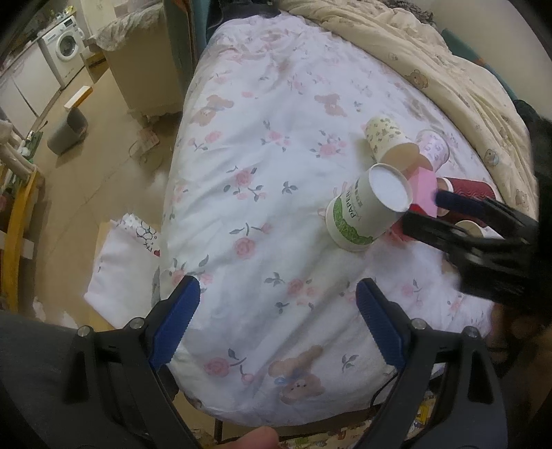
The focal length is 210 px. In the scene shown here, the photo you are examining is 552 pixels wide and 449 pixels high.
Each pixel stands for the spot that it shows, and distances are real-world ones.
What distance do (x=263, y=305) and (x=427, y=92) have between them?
24.63 inches

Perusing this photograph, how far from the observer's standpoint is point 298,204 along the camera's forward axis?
234mm

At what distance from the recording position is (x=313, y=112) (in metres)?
0.303

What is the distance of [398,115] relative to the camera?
35.6cm

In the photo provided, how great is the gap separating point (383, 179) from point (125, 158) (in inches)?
39.82

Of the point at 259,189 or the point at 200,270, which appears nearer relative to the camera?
the point at 200,270

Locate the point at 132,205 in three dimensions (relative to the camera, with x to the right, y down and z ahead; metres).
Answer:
(-0.574, -0.065, 0.699)

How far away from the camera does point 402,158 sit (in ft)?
0.834

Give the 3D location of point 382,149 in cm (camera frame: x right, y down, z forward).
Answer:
(13.9, -9.5, 24.5)

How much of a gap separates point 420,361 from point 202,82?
41.3 cm

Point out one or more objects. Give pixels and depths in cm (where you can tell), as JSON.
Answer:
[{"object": "flowered bedsheet", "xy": [276, 145], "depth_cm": 26.6}, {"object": "beige quilt", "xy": [449, 69]}, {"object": "washing machine", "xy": [64, 47]}]

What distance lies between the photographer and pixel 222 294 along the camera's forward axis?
170 millimetres

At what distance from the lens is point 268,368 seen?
0.157 meters

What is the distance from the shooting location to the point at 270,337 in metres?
0.169

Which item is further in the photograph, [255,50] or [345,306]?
[255,50]

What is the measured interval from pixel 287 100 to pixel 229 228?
0.232 metres

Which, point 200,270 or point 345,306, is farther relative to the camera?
point 345,306

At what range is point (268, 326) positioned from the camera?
17.4cm
